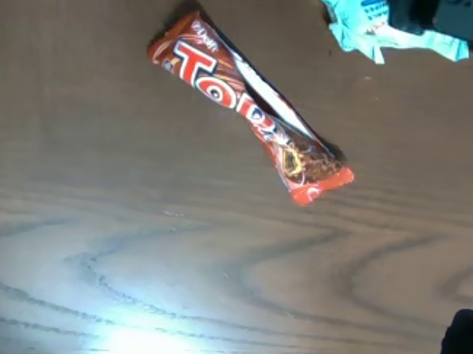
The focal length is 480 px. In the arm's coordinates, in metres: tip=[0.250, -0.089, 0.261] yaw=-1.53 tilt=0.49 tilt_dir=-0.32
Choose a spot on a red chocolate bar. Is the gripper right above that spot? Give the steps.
Red chocolate bar: pixel (249, 107)
Going straight down, the gripper lands at: (148, 212)
Error right in the picture ≈ 0.067 m
Error up in the picture ≈ 0.077 m
Picture right, in the arm's axes = (cos(yaw), sin(yaw)) = (cos(-1.53), sin(-1.53)) = (0.041, -0.999)
Picture up, in the arm's axes = (-sin(yaw), cos(yaw)) = (0.999, 0.041)
Move = error right × picture right + error up × picture up = 0.067 × (0.041, -0.999) + 0.077 × (0.999, 0.041) = (0.080, -0.064) m
Target = tip + move = (0.250, -0.089) + (0.080, -0.064) = (0.330, -0.153) m
Length of the move = √(0.080² + (-0.064)²) = 0.102 m
Lined up (within 0.02 m)? 0.102 ≥ 0.02, so no
